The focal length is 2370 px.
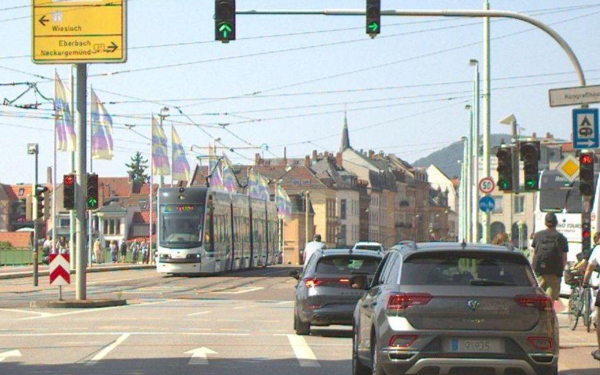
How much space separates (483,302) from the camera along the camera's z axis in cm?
2224

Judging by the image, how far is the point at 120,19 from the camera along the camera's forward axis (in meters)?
57.1

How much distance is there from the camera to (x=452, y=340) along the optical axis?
872 inches

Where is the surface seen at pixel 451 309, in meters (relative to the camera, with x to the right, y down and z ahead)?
(1.41, 1.13, 22.04)

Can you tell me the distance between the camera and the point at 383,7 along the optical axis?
145 ft

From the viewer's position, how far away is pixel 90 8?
57.1 m

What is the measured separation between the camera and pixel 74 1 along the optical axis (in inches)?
2251

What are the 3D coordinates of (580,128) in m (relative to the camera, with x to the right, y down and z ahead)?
(5.19, -1.08, 44.12)

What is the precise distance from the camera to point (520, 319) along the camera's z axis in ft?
73.0

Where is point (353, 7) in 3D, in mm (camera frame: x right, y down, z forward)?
(995, -3334, 44366)

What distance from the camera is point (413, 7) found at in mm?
44383

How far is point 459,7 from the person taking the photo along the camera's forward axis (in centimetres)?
4443

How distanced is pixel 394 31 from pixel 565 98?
3.40 m
